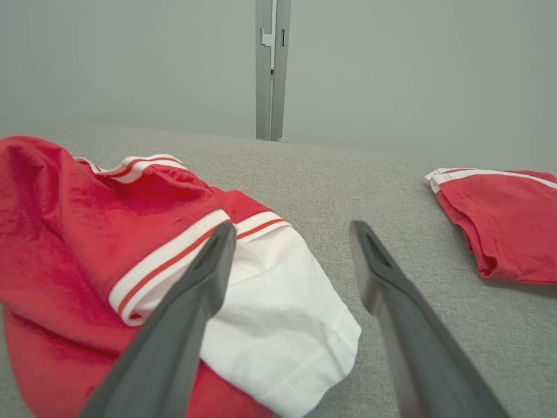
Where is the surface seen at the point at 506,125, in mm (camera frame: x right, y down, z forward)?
(573, -211, 703)

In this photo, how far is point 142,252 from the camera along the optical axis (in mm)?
158

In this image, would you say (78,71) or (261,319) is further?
(78,71)

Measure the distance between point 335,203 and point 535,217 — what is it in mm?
177

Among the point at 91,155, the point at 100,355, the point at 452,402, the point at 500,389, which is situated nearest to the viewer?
the point at 452,402

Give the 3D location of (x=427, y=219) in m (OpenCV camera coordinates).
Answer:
(0.156, 0.010, 0.298)

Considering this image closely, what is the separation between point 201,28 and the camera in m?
0.661

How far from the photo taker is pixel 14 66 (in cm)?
75.6

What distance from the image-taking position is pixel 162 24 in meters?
0.665

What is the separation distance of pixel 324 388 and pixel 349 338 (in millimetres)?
32

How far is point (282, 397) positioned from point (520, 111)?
2.860 ft

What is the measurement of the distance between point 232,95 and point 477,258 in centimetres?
66.8

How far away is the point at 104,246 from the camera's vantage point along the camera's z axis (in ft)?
0.562

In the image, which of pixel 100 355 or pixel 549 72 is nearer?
pixel 100 355

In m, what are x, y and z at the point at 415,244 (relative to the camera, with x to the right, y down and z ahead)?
(0.127, 0.033, 0.266)

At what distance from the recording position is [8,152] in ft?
0.640

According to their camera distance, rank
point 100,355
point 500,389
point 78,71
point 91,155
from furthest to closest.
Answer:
point 78,71
point 91,155
point 500,389
point 100,355

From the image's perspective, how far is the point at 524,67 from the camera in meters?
0.628

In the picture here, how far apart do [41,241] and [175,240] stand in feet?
0.368

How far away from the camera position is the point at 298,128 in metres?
0.776

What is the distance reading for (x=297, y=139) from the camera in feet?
2.600

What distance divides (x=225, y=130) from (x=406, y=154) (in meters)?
0.499

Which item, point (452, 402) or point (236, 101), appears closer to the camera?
point (452, 402)
